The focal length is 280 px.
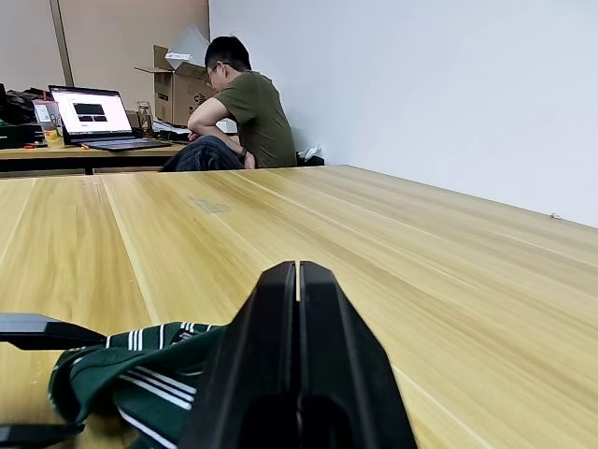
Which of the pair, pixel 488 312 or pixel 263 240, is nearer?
pixel 488 312

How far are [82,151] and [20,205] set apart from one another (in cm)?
71.5

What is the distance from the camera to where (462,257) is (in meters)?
0.42

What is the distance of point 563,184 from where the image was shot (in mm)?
576

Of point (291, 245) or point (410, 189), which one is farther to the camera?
point (410, 189)

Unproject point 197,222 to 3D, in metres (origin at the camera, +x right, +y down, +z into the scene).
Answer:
(-0.173, -0.035, 0.485)

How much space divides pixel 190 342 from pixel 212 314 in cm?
10.1

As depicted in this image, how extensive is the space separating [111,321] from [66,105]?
136.6 centimetres

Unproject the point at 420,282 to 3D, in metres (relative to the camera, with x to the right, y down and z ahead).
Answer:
(0.152, 0.050, 0.353)

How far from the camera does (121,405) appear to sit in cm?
16.4

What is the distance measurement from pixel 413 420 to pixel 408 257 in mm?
255

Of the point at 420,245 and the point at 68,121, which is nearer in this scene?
the point at 420,245

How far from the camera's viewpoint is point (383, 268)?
38.1 centimetres

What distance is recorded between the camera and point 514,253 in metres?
0.45

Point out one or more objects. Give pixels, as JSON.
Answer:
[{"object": "laptop", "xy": [88, 112]}]

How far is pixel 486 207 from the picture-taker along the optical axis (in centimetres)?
66.0

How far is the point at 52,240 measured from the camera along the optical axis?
0.39m

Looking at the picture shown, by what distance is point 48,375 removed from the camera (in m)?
0.21
